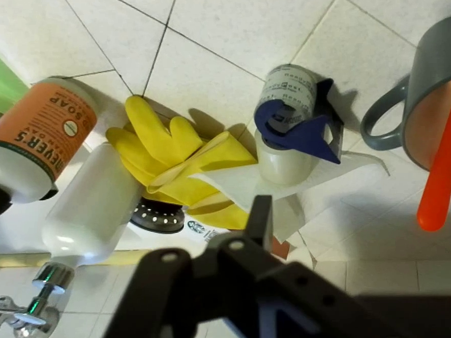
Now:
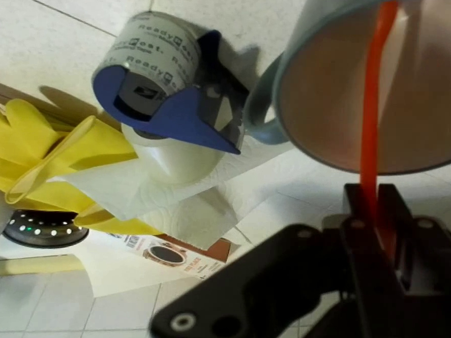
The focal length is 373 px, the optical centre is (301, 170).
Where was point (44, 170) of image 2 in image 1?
[184, 169]
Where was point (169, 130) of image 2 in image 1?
[296, 143]
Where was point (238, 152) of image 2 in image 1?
[339, 162]
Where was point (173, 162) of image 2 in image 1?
[286, 168]
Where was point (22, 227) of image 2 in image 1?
[143, 215]
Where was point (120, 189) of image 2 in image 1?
[242, 185]
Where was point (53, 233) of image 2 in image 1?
[165, 221]
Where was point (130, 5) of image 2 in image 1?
[278, 59]
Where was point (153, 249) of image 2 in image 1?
hidden
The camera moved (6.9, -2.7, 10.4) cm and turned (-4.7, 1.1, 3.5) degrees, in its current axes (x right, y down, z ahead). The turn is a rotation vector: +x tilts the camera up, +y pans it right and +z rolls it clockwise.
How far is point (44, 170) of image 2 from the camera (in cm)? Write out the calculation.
In image 1: (184, 169)
Lens distortion: small
Corrected for the turn = (184, 169) rotated by (4.7, -1.1, -3.5) degrees = (175, 146)
Parallax in x = 175 - 44 = 131 px
Pixels from centre = 175 - 301 = -126 px
Depth = (focal length × move right - pixels from centre × move ahead) / parallax = (373 × 6.9 - (-126) × 10.4) / 131 = (2573.7 - (-1310.4)) / 131 = 3884.1 / 131 = 29.6 cm
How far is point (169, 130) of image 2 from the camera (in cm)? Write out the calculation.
In image 1: (296, 143)
Lens distortion: small
Corrected for the turn = (296, 143) rotated by (4.7, -1.1, -3.5) degrees = (286, 113)
Parallax in x = 286 - 169 = 117 px
Pixels from centre = 286 - 301 = -15 px
Depth = (focal length × move right - pixels from centre × move ahead) / parallax = (373 × 6.9 - (-15) × 10.4) / 117 = (2573.7 - (-156)) / 117 = 2729.7 / 117 = 23.3 cm
